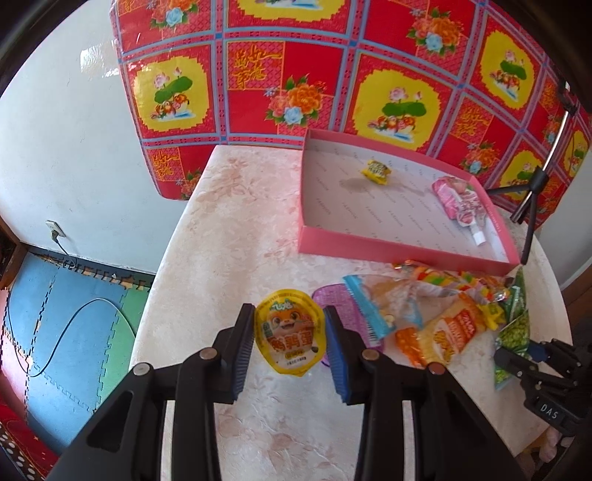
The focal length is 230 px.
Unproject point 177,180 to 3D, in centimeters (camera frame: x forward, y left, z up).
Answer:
(33.0, 18.1, 12.0)

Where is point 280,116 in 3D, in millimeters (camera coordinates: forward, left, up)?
(246, 8, 169)

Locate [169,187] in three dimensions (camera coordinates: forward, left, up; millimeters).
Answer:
(344, 203, 112)

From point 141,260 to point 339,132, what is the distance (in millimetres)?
621

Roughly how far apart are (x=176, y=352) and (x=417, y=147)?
1.164 feet

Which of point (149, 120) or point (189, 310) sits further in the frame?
point (149, 120)

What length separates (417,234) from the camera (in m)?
0.210

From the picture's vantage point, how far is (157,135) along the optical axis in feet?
0.855

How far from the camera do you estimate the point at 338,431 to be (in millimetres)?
110

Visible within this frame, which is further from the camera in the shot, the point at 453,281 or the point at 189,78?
the point at 189,78

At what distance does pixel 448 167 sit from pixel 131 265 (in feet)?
2.811

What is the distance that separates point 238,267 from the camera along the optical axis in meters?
0.173

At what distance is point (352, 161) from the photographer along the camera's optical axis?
270 mm

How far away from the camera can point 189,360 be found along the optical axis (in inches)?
2.77

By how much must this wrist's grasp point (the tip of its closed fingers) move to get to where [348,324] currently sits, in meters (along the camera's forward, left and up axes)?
(0.007, -0.040, -0.012)

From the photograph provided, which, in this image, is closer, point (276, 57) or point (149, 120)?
point (276, 57)

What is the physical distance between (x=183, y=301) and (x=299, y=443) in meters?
0.127

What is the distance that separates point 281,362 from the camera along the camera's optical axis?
10.7cm

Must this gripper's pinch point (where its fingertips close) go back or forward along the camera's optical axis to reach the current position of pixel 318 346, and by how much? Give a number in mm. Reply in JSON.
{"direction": "back", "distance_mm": 22}

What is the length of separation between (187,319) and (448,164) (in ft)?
1.244

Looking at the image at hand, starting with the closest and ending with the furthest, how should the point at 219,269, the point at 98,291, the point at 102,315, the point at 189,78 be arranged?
the point at 219,269, the point at 189,78, the point at 102,315, the point at 98,291

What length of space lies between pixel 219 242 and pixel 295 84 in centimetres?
19.8

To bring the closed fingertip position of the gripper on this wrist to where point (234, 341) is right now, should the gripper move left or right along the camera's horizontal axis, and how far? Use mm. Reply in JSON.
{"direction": "left", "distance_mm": 21}

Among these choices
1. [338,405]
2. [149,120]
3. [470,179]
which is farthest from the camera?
[470,179]

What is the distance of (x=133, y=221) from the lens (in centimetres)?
43.2

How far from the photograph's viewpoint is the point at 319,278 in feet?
0.574

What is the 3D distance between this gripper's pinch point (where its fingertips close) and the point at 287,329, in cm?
2.3
